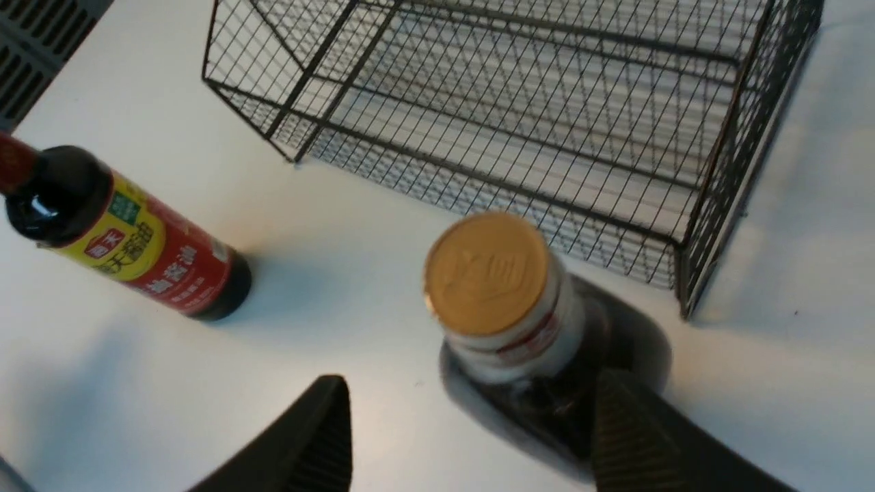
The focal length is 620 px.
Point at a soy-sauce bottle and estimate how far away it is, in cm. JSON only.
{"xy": [80, 210], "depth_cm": 35.9}
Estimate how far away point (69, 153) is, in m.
0.366
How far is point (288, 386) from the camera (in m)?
0.457
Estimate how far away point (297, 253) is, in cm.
49.9
